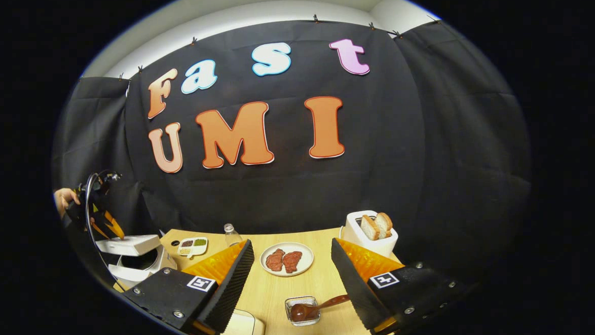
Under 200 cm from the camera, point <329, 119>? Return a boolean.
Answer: true
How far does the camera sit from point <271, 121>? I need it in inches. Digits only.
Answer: 27.2
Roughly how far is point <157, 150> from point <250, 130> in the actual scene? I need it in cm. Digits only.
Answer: 63.2
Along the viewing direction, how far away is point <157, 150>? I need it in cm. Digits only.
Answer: 70.4
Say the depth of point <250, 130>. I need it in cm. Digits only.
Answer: 69.3
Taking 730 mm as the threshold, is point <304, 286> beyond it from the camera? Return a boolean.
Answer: false
